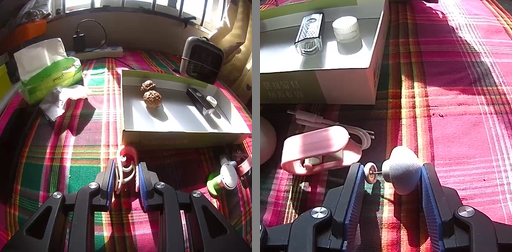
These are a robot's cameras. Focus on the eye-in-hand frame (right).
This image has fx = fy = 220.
Depth to the rounded white knob at 402,170, please. No need to be exact.
Answer:
109mm.
What's the actual width across the rounded white knob at 402,170? No need to be exact.
Answer:
20mm.
